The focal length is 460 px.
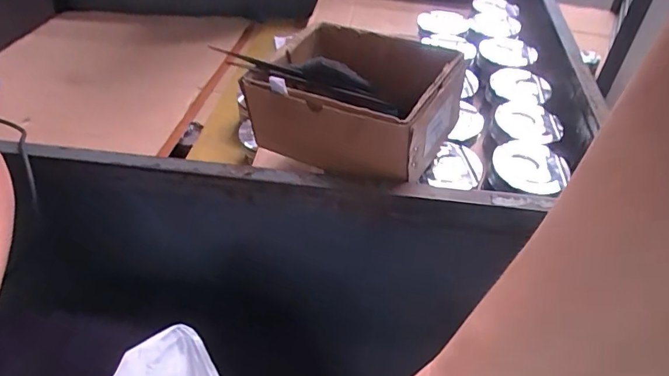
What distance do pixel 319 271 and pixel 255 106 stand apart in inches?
8.13

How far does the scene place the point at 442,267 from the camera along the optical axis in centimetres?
48.5

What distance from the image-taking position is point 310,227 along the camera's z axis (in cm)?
50.0

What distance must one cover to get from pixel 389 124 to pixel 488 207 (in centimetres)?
12.2

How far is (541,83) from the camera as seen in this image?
587 mm

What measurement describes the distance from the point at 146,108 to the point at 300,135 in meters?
0.45

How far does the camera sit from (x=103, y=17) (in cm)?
97.3

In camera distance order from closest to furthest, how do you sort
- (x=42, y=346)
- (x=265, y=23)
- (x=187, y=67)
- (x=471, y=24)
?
(x=42, y=346) → (x=471, y=24) → (x=187, y=67) → (x=265, y=23)

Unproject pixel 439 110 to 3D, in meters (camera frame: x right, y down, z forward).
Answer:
(0.104, -0.077, 0.451)

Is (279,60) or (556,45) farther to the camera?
(556,45)

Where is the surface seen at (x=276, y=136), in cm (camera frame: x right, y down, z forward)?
(-6.4, -5.8, 50.8)

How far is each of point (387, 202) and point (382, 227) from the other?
0.138ft

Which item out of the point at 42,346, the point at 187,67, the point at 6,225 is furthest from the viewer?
the point at 187,67

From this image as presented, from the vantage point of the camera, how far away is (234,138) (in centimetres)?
71.3

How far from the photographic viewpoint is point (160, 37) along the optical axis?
0.89 m

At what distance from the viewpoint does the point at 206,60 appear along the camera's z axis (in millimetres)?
821

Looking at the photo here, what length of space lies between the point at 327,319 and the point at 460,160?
0.846 feet

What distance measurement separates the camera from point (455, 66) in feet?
1.47

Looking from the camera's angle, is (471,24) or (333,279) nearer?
(333,279)

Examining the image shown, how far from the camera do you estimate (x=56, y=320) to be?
466mm

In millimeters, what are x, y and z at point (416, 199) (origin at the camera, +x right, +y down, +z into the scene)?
(77, 11, 428)

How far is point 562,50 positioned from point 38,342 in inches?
26.29

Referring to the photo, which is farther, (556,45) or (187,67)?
(187,67)
